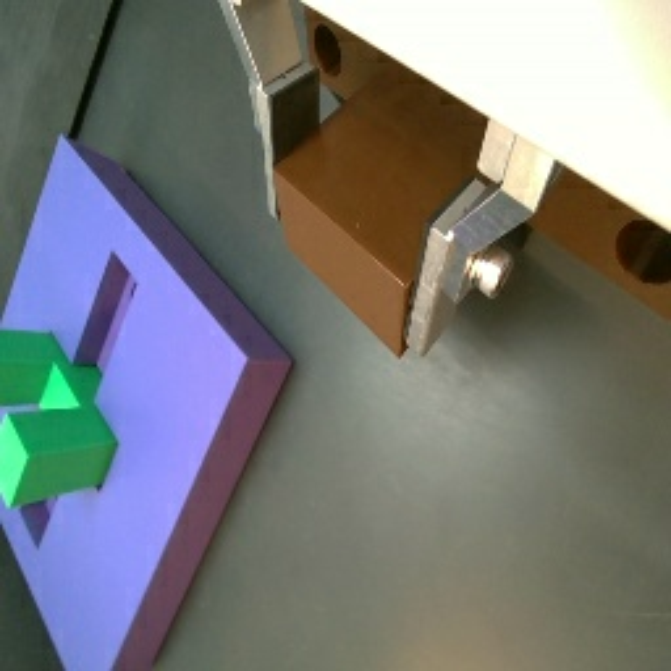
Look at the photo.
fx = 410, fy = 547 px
### Camera distance of the surface at (276, 619)?
27.9 cm

### Depth reading at the surface at (129, 520)?
27.0 cm

### Checking: how far is the surface at (231, 250) from my camera right now?
30.9 cm

### Which is closer: the surface at (190, 100), the surface at (546, 184)?
the surface at (546, 184)

### What's the camera depth reading for the surface at (19, 640)?
35.7 cm

### How distant is the surface at (546, 184) from the surface at (137, 530)?
27.4 cm

### Determine the distance from the surface at (129, 520) to the surface at (276, 619).
11.1 cm

